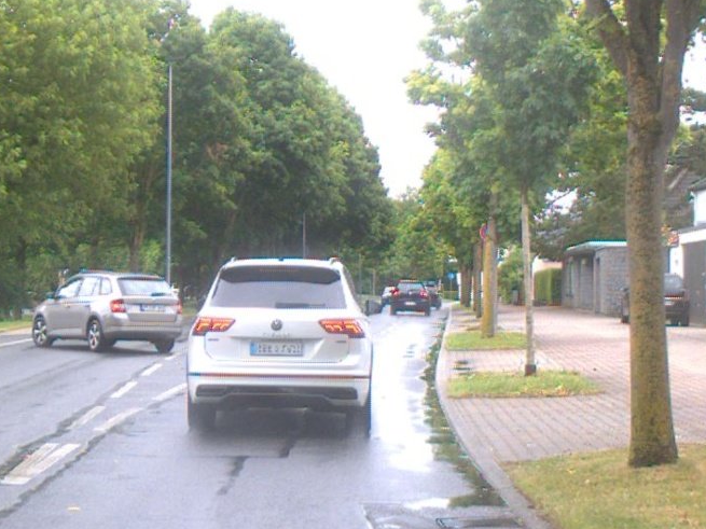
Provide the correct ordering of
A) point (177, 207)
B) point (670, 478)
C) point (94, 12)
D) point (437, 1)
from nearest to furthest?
point (670, 478) < point (437, 1) < point (94, 12) < point (177, 207)

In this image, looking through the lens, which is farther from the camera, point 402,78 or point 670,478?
point 402,78

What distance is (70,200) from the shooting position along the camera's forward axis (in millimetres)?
52058

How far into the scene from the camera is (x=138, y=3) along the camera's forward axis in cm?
5468

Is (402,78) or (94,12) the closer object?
(402,78)

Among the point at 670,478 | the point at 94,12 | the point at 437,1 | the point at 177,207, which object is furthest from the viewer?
the point at 177,207

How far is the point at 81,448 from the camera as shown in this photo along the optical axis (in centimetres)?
1471

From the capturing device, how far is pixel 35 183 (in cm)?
5268

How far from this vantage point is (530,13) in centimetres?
2478

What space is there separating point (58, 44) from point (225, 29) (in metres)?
24.6

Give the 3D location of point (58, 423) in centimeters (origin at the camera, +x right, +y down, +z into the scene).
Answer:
(-289, 149, 1690)

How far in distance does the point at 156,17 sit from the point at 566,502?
52870 millimetres

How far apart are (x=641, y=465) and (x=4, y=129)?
39.1m

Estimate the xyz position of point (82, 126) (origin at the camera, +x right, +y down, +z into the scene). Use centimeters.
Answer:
(-813, -396, 5176)

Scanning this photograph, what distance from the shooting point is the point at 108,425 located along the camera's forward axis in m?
16.9

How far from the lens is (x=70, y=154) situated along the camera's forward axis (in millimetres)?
50706

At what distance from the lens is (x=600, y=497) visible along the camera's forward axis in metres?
11.3

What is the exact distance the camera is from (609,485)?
38.5ft

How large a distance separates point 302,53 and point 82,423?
190 feet

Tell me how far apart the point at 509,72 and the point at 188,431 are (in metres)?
9.88

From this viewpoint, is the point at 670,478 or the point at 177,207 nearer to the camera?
the point at 670,478

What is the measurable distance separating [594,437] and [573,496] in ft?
14.0

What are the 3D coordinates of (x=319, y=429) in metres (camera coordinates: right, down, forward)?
(-0.33, 1.52, 16.87)
